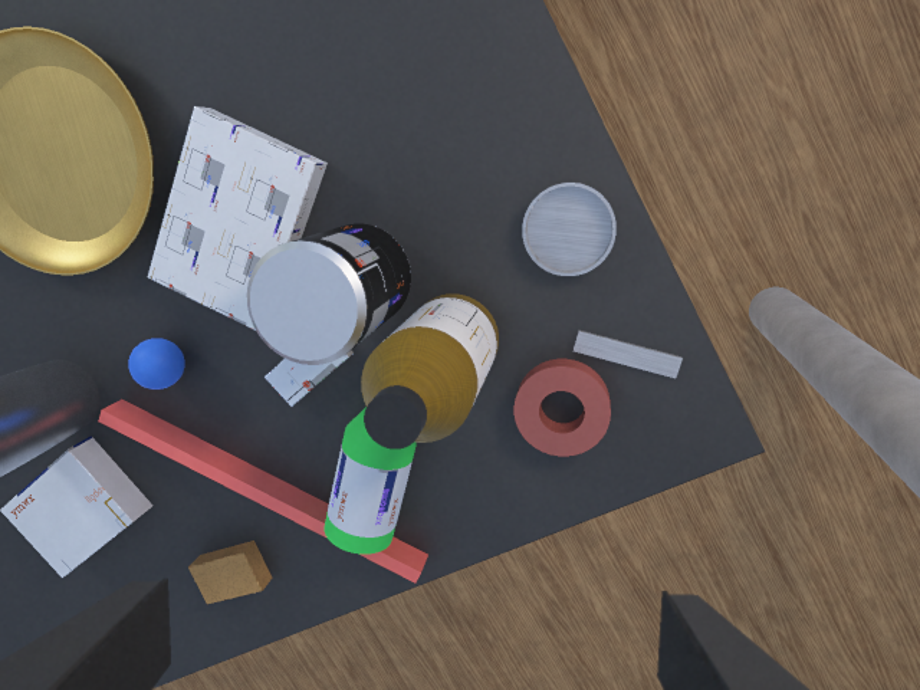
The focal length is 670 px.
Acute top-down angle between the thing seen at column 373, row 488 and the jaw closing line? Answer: 77 degrees
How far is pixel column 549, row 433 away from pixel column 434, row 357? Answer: 5.8 inches
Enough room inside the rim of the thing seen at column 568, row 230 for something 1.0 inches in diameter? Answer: Yes
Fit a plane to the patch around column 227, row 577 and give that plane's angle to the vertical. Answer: 90 degrees
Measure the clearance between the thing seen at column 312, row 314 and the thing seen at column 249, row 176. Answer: 0.6 inches
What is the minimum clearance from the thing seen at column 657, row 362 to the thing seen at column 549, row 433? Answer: 0.3 inches
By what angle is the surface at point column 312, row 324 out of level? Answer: 0 degrees
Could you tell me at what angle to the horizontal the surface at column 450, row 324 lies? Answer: 90 degrees
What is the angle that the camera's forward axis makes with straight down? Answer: 19 degrees
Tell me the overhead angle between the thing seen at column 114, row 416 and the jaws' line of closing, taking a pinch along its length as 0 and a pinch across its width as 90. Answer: 23 degrees
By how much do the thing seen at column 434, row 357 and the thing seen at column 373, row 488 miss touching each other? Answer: 0.5 inches
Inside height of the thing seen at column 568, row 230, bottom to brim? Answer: 0.4 inches
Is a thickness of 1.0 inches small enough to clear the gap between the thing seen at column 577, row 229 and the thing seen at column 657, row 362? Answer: Yes
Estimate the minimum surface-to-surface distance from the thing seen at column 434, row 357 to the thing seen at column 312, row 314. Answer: 0.4 inches
